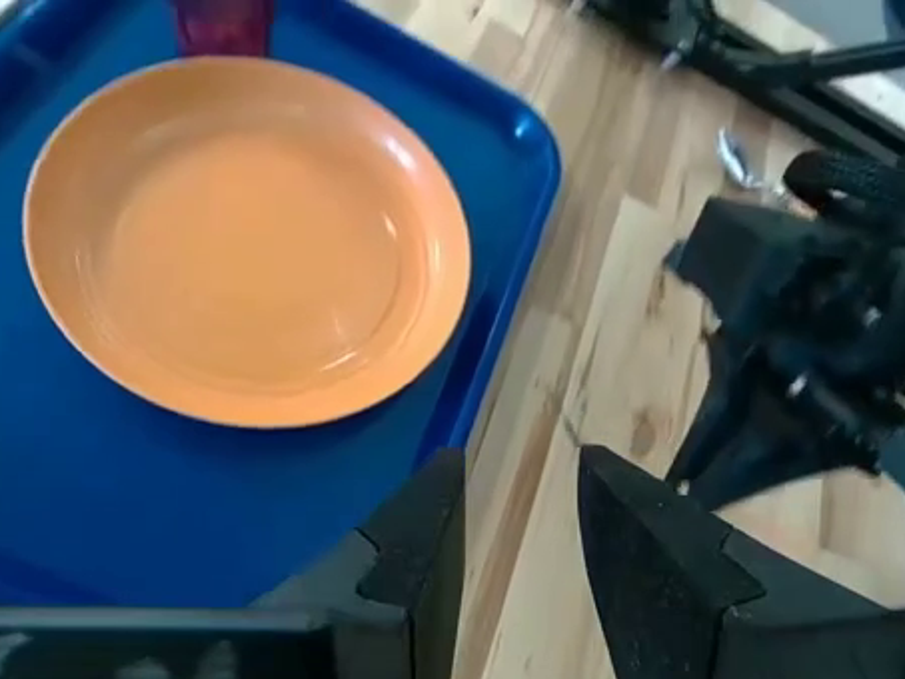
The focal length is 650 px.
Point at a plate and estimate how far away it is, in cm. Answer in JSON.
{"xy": [248, 240], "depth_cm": 40.4}
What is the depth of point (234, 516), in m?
0.348
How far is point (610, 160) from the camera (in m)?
0.559
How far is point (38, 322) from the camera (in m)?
0.351
